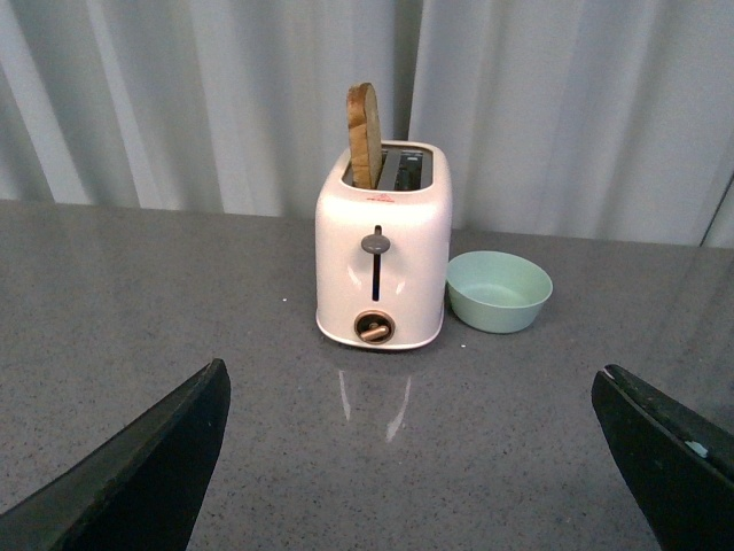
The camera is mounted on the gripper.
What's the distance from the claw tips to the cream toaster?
27.8 cm
